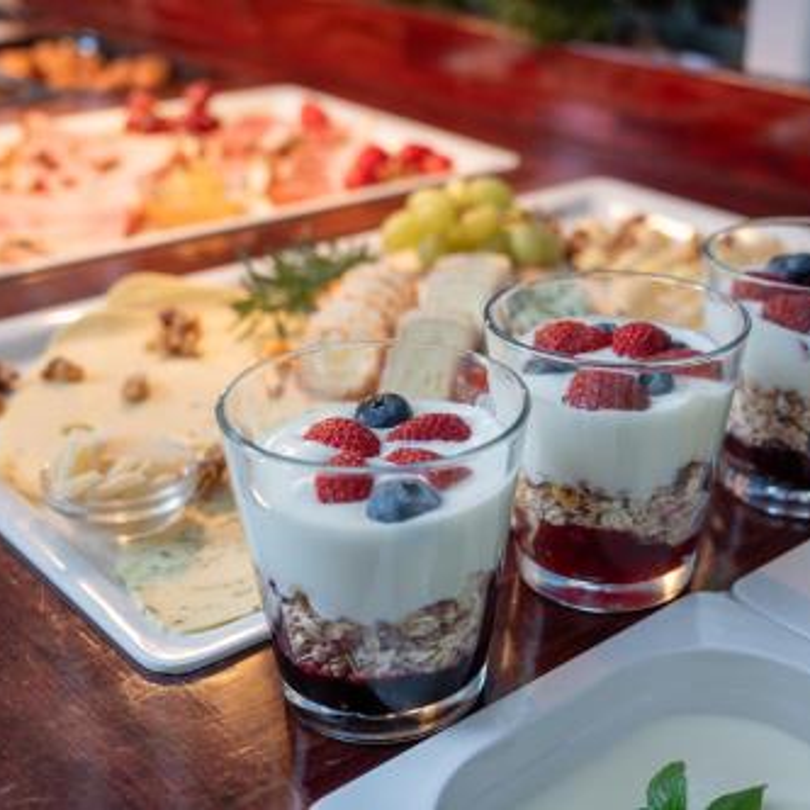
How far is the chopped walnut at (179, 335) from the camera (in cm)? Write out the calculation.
Edges: (152, 341), (201, 341)
True size: about 2.0 cm
Apparent size = 201 - 152 = 49 px
Focal length: about 1650 px
Depth = focal length * true size / apparent size = 1650 * 2.0 / 49 = 67.3 cm
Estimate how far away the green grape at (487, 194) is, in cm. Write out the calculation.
Edges: (467, 186), (514, 197)
True size: about 2.3 cm
Apparent size = sqrt((514 - 467)^2 + (197 - 186)^2) = 48 px
Depth = focal length * true size / apparent size = 1650 * 2.3 / 48 = 79.1 cm
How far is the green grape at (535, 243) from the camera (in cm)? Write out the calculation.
Edges: (507, 243), (563, 243)
True size: about 2.5 cm
Apparent size = 563 - 507 = 56 px
Depth = focal length * true size / apparent size = 1650 * 2.5 / 56 = 73.7 cm
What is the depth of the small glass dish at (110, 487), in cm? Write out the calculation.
Edges: (42, 481), (196, 489)
True size: about 5.0 cm
Apparent size = sqrt((196 - 42)^2 + (489 - 481)^2) = 154 px
Depth = focal length * true size / apparent size = 1650 * 5.0 / 154 = 53.6 cm
